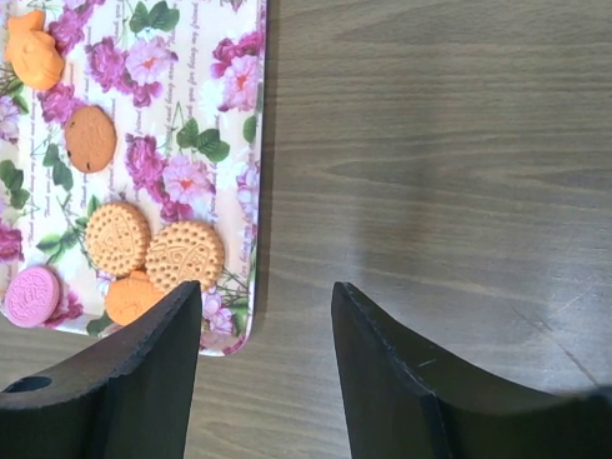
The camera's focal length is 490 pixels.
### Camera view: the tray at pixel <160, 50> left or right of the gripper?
left

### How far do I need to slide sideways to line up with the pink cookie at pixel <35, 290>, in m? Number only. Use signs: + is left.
0.161

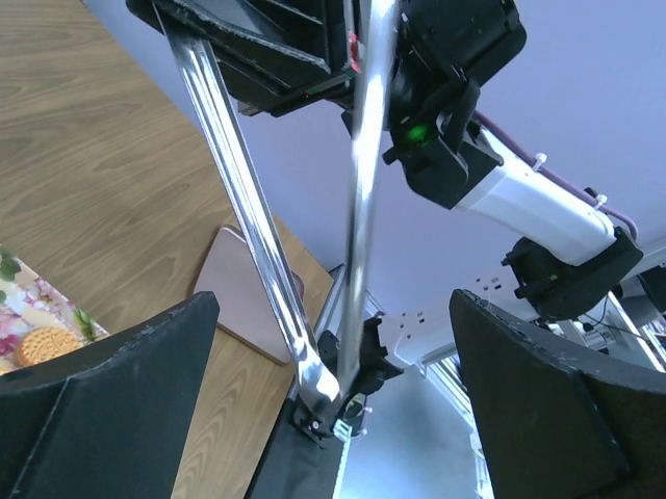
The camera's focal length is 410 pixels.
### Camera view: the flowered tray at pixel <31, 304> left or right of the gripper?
left

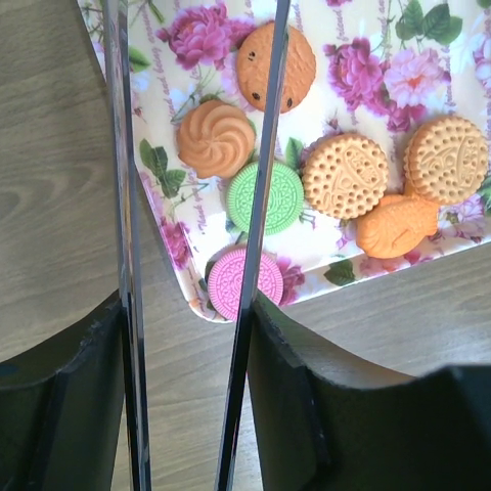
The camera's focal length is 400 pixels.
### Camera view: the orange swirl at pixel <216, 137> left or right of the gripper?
right

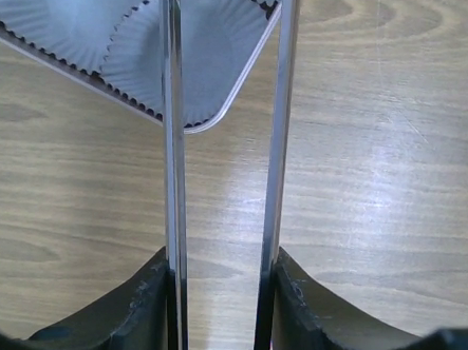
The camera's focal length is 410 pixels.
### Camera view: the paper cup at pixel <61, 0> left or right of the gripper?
left

